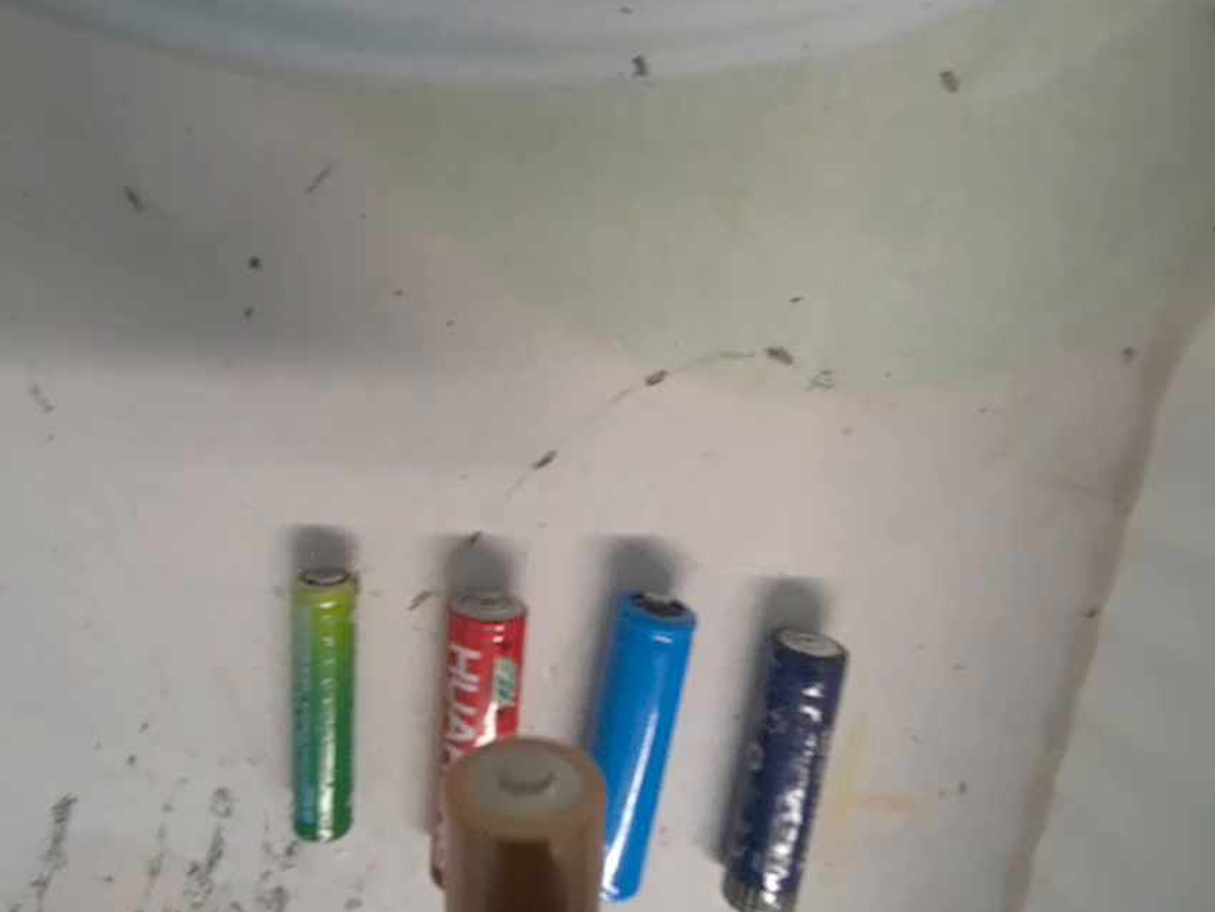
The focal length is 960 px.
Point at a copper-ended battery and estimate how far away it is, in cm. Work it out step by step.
Location: (523, 882)
Edge pixels: (441, 871), (603, 876)
Apparent size = sqrt((603 - 441)^2 + (876 - 871)^2) = 162 px
Real size ≈ 1.4 cm
Depth = focal length * real size / apparent size = 960 * 1.4 / 162 = 8.3 cm
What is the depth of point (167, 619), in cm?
15.9
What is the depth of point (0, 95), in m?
0.140
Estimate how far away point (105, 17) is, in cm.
14.0
